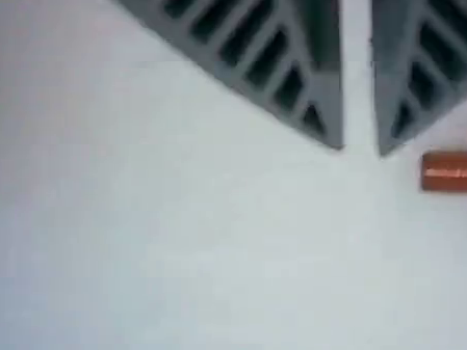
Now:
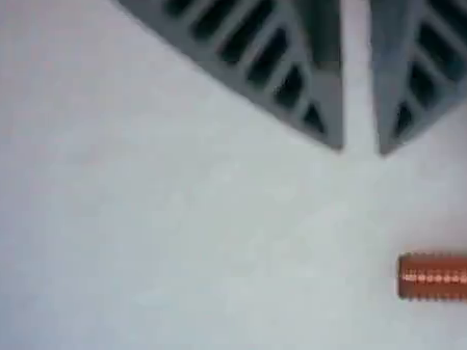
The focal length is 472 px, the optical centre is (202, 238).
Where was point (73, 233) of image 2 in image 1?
[66, 280]
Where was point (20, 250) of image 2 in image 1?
[16, 297]
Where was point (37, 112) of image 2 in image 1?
[35, 170]
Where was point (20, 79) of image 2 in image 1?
[19, 140]
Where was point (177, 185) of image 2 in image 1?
[162, 235]
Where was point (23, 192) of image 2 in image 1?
[20, 243]
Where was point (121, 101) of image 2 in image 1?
[111, 159]
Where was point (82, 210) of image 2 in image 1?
[75, 259]
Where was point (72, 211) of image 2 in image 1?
[65, 260]
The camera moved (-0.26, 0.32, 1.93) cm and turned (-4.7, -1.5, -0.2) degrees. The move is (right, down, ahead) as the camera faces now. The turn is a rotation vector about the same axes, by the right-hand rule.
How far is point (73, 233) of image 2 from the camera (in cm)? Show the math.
Same point in image 1: (66, 280)
Lens distortion: small
Corrected for the turn = (66, 280) rotated by (4.7, 1.5, 0.2) degrees = (80, 241)
Disparity in y = 241 - 233 = 8 px, too small to triangulate
Depth by eye ≈ 18.7 cm
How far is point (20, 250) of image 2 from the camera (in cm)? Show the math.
Same point in image 1: (16, 297)
Lens distortion: small
Corrected for the turn = (16, 297) rotated by (4.7, 1.5, 0.2) degrees = (31, 257)
Disparity in x = 31 - 20 = 11 px
Pixels from centre = 31 - 202 = -171 px
Depth = (focal length · move right - pixels from centre · move ahead) / disparity = (472 · (-0.26) - (-171) · 1.93) / 11 = (-122.72 - (-330.03)) / 11 = 207.31 / 11 = 18.8 cm
